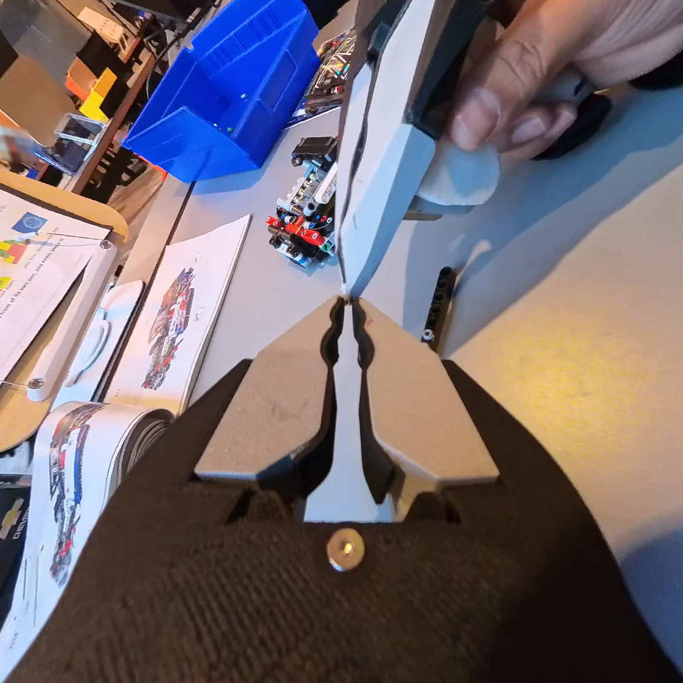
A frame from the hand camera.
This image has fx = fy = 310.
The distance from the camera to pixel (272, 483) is 6.6 centimetres.
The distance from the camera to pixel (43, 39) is 464.3 centimetres.
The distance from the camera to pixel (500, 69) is 10.0 centimetres.
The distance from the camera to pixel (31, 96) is 138.1 centimetres.
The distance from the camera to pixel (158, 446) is 7.2 centimetres.
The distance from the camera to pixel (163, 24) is 63.9 centimetres.
